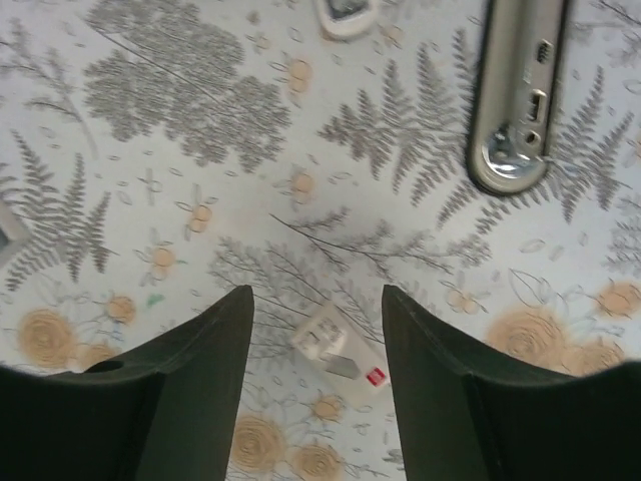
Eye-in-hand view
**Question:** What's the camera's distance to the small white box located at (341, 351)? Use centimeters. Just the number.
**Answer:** 21.3

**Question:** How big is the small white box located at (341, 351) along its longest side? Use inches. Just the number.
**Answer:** 2.2

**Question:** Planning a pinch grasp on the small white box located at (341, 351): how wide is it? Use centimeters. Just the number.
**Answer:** 2.9

